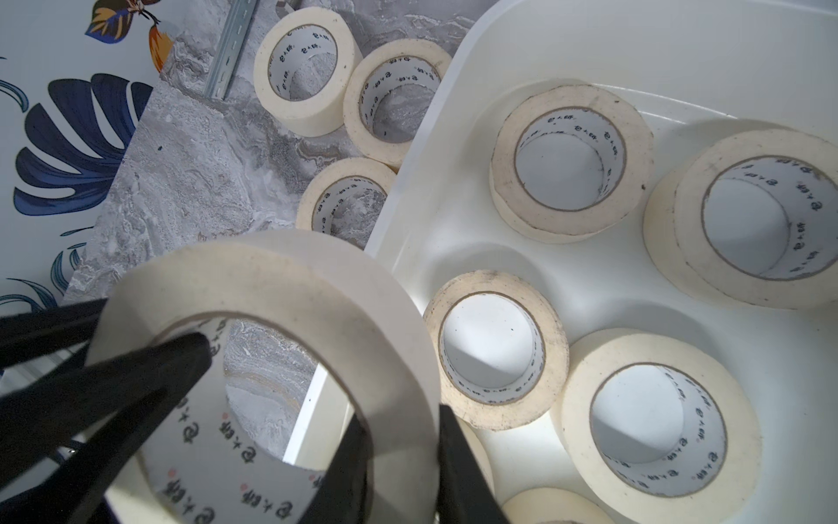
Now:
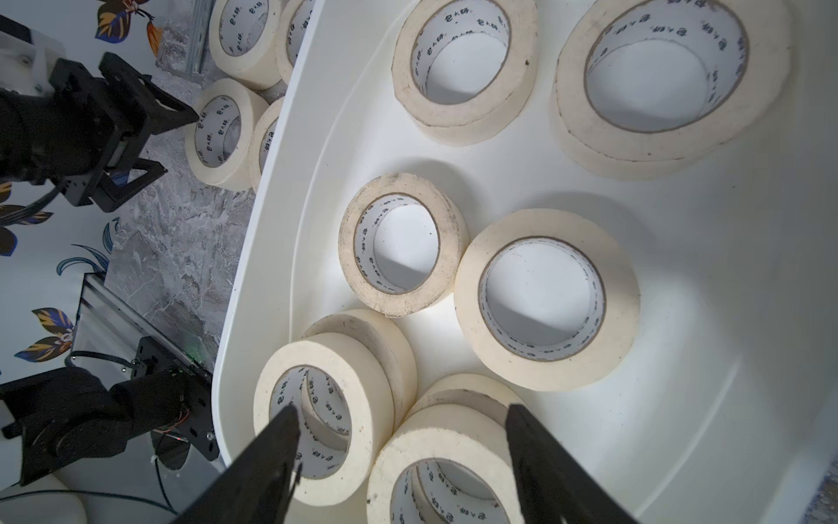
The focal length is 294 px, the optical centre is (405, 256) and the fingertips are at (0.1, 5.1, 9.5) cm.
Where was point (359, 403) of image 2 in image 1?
out of view
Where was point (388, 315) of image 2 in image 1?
[477, 426]
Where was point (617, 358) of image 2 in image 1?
[740, 500]
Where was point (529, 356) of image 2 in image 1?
[644, 488]
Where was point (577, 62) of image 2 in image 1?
[694, 198]
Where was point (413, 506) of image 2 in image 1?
out of view
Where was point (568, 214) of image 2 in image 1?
[686, 345]
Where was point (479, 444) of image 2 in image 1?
out of view
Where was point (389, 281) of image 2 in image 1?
[463, 377]
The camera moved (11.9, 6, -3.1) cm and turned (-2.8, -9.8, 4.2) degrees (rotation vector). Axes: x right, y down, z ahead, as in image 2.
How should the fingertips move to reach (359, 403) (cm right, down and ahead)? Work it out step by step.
Match in image 1: out of view, so can't triangulate
Estimated depth ≈ 21.4 cm
Right of the camera ≈ -3.4 cm
Down from the camera ≈ 10.0 cm
From the fingertips = (right, down, depth) - fingertips = (-3.4, 10.0, 21.4) - (0.1, 5.1, 9.5) = (-3.5, 4.9, 11.9) cm
Between the fingers? no
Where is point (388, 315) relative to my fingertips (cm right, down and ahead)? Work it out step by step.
Match in image 1: (477, 426)
Lens distortion: small
Without the rotation = (477, 426) rotated by (2.8, 9.8, -4.2) degrees = (543, 409)
Shift in x = 543 - 388 = 155 px
Pixels from centre = 543 - 405 = 138 px
Depth = (focal length · move right - pixels from centre · move ahead) / shift = (294 · 11.9 - 138 · (-3.1)) / 155 = (3498.6 - (-427.8)) / 155 = 3926.4 / 155 = 25.3 cm
Right of the camera ≈ -1.5 cm
Down from the camera ≈ 4.7 cm
From the fingertips = (right, down, depth) - fingertips = (-1.5, 4.7, 25.3) - (0.1, 5.1, 9.5) = (-1.6, -0.4, 15.8) cm
Between the fingers? no
